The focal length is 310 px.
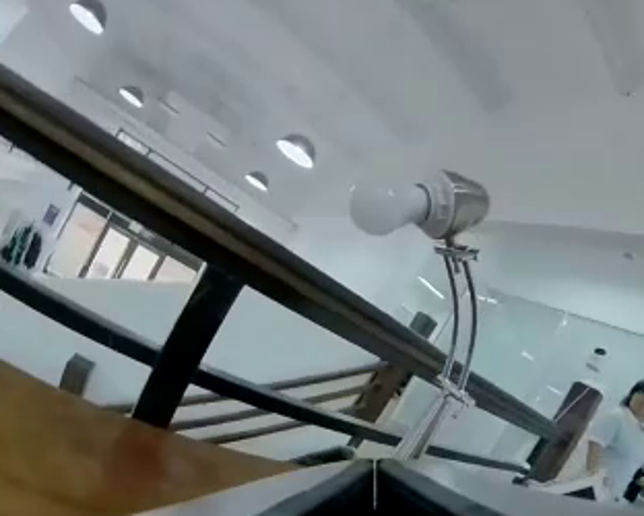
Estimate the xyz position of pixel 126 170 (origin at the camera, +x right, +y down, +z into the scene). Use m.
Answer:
(-0.240, -0.112, 0.364)

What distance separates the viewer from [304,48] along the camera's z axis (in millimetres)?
3671

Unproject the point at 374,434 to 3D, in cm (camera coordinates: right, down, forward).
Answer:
(10.5, 37.6, 58.9)

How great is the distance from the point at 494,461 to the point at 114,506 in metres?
1.04

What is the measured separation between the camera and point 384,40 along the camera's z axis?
3.01 m

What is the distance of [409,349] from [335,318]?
169mm

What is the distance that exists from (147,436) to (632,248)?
7.153 ft

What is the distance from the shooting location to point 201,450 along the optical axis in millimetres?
354

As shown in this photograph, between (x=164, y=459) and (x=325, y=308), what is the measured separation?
29.9cm

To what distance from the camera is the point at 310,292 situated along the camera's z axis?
46.2 centimetres

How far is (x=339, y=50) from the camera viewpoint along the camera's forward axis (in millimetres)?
3437

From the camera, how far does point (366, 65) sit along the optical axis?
341.7 centimetres

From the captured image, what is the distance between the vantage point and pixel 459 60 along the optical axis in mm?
2707

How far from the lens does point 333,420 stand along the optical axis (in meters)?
0.54

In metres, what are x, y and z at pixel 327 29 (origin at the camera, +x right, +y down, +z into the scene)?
(-0.015, -2.607, 3.273)

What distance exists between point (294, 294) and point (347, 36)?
375.5 centimetres

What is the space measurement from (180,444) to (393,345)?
1.225 ft

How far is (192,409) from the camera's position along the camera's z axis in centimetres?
193.2
